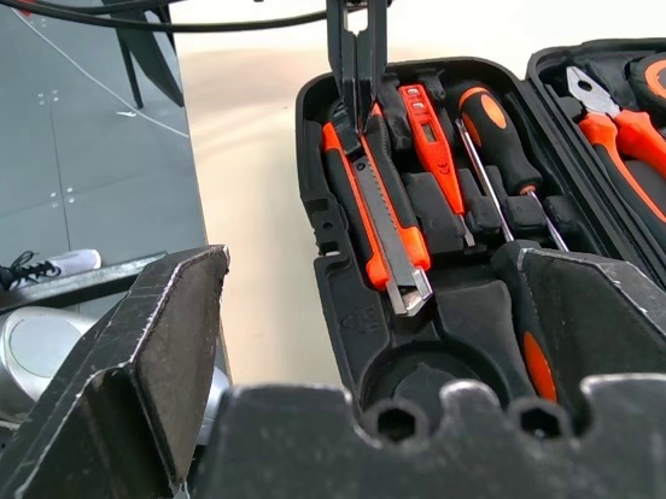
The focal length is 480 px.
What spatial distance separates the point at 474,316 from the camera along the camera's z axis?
20.6 cm

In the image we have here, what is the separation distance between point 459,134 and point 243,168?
131mm

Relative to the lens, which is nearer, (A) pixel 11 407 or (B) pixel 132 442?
(B) pixel 132 442

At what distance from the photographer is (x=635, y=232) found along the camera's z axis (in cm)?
22.3

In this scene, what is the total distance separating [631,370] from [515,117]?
24.9 cm

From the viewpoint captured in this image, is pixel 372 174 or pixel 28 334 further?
pixel 28 334

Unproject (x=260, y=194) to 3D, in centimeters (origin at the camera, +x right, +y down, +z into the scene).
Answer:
(-4.2, -3.2, 27.9)

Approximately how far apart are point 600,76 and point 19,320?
44.3cm

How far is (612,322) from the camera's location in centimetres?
7.0

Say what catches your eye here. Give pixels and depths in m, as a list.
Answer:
- thin orange screwdriver [433,159]: 0.262 m
- utility knife [379,213]: 0.239 m

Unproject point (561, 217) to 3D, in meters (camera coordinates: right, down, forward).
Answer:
(0.115, -0.016, 0.236)

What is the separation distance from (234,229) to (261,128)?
83 millimetres

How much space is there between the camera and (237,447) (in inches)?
1.84

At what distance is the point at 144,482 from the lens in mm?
64

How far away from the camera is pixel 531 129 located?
273mm

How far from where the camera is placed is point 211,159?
0.979 feet

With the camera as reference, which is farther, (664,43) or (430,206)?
(664,43)

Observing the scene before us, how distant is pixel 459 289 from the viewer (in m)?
0.21
